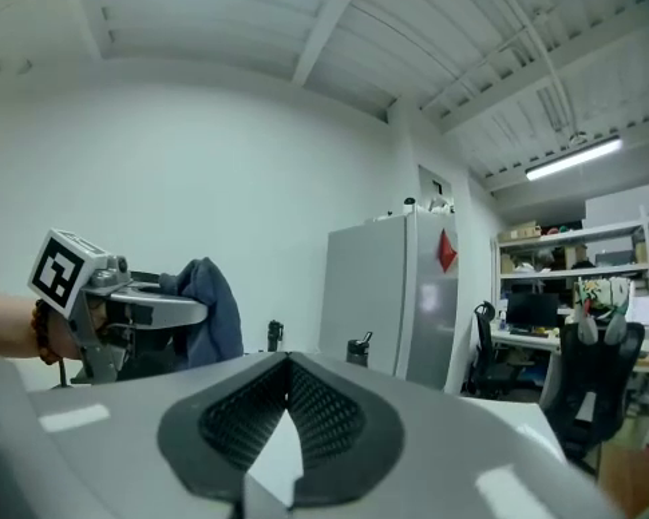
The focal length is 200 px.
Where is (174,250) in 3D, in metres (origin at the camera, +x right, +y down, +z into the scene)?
(-0.781, -0.041, 0.882)

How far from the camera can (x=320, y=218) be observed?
1288 millimetres

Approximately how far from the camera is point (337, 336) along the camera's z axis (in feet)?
3.32

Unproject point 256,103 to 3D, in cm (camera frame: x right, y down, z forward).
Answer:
(-44.2, -109.4, 113.5)

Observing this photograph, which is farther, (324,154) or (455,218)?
(455,218)

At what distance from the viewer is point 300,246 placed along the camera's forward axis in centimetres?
121.3

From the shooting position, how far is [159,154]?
33.28 inches

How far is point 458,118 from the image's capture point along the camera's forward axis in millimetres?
1567

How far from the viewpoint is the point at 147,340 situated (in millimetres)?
162

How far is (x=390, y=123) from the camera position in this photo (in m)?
1.68

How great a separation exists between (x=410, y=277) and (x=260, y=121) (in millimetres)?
1301

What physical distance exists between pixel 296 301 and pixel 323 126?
1.28m

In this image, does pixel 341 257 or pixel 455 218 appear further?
pixel 455 218

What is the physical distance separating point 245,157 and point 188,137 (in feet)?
1.27

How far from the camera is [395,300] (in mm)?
787

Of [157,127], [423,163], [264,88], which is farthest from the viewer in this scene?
[423,163]

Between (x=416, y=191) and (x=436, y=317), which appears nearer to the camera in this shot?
(x=436, y=317)

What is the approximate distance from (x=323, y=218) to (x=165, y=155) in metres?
1.05

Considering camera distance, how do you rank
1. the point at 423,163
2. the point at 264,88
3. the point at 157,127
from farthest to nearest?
the point at 423,163, the point at 264,88, the point at 157,127

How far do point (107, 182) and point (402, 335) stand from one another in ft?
5.42

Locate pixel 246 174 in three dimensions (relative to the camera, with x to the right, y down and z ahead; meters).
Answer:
(-0.453, -0.511, 1.086)

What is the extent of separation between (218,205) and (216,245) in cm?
23.1

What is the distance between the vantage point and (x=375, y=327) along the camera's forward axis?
840 millimetres
